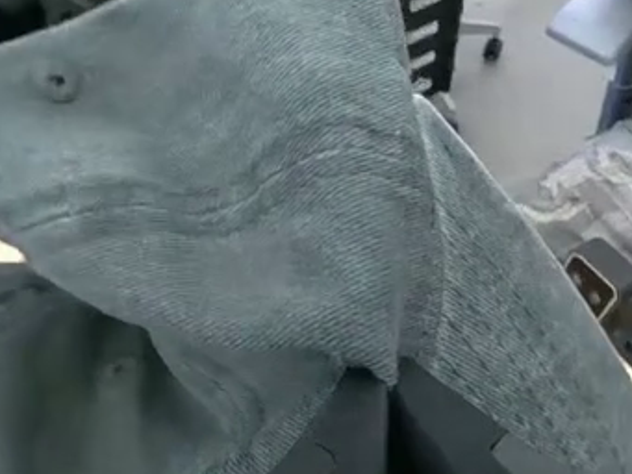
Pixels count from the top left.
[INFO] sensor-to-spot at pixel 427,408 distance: 3.2 inches
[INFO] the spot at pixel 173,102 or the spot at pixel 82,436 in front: the spot at pixel 173,102
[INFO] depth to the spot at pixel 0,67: 5.2 inches
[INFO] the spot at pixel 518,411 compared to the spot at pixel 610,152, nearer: the spot at pixel 518,411
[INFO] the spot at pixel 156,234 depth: 4.7 inches
